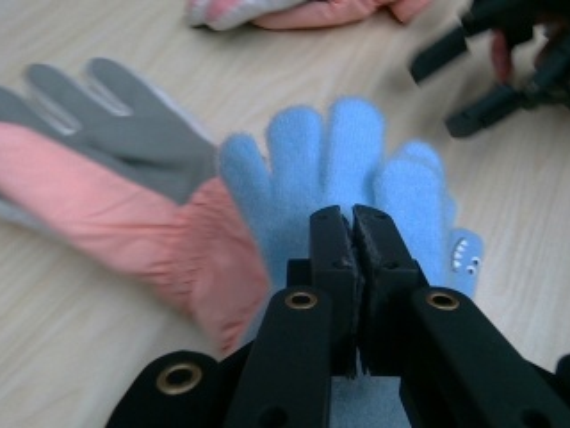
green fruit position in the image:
Not visible
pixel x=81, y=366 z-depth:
186 mm
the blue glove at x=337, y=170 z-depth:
124 mm
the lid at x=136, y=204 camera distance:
Not in frame
